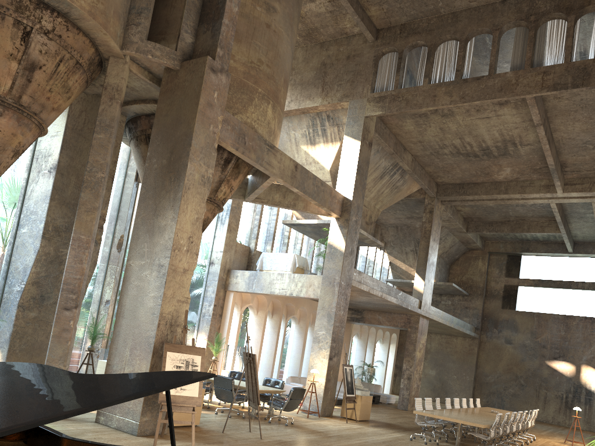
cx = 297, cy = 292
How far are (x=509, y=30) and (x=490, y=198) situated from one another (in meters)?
5.95

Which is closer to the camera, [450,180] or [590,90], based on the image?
[590,90]

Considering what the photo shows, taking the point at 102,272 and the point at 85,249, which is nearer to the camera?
the point at 85,249

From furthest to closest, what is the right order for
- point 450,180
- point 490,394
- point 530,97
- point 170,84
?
point 490,394
point 450,180
point 530,97
point 170,84

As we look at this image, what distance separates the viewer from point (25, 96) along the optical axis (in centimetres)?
823

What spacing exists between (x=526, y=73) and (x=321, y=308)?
7.99m

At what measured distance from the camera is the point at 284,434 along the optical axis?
34.3 feet

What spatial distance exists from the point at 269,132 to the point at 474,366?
67.7 ft

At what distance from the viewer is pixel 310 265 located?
70.6ft

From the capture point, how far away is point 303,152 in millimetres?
17436

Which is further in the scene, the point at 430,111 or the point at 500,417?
the point at 430,111

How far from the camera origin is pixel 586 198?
18744 millimetres

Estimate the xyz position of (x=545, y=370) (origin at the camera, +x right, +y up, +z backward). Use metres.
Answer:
(12.82, -4.04, -26.36)

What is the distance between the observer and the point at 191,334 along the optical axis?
2220 inches

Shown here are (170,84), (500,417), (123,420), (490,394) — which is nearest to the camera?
(123,420)

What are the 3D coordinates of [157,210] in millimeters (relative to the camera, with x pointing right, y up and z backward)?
(-2401, 1401, -8773)

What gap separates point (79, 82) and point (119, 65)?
0.77 m

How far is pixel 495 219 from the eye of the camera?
24.7 meters

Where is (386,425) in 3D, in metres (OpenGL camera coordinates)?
(2.51, -3.79, -14.44)

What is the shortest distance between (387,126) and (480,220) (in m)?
10.6

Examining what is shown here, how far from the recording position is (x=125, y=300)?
28.9ft

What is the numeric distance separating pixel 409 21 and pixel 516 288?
17.5m

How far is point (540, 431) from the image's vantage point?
67.7 feet
